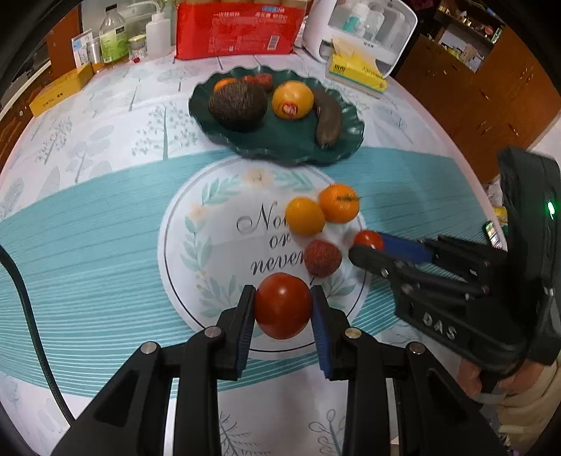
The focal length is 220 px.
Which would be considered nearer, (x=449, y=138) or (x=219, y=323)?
(x=219, y=323)

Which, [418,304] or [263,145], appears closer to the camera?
[418,304]

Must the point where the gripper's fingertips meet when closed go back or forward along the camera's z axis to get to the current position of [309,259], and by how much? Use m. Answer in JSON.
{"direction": "forward", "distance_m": 0.044}

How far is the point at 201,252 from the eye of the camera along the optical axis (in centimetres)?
17.4

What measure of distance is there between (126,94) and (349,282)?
0.45 meters

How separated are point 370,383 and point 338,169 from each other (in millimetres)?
238

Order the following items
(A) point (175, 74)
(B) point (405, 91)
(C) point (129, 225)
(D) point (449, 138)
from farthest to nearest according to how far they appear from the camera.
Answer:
(B) point (405, 91) → (D) point (449, 138) → (A) point (175, 74) → (C) point (129, 225)

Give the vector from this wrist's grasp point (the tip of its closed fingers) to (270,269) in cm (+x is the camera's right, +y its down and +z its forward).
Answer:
(-0.7, -0.8, 5.0)

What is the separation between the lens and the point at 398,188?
261mm

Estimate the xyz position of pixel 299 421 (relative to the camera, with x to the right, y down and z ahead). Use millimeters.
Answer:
(17, 152, 131)

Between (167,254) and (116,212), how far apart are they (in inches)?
3.02

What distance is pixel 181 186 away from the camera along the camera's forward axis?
0.19 meters

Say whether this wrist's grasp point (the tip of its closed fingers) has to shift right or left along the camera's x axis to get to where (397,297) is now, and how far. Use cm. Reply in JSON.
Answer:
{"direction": "right", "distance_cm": 6.5}

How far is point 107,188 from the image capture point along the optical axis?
17.4 centimetres

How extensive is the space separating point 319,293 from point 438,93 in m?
2.21

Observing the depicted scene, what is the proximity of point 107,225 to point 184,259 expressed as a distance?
0.09 meters

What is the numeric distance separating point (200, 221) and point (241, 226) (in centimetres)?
3.8

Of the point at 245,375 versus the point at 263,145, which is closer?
the point at 245,375

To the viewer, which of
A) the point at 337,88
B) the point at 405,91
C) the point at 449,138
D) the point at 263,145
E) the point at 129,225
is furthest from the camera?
the point at 405,91

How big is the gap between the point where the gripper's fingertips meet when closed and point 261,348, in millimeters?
58

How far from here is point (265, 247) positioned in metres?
0.19

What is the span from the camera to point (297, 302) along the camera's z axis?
0.344 feet

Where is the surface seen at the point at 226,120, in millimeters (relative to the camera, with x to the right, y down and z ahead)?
(-58, -128, 205)

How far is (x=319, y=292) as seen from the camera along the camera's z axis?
112 millimetres

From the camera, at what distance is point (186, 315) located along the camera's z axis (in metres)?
0.15

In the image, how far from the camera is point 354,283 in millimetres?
191

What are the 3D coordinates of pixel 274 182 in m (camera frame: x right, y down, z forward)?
(-0.005, -0.057, 0.218)
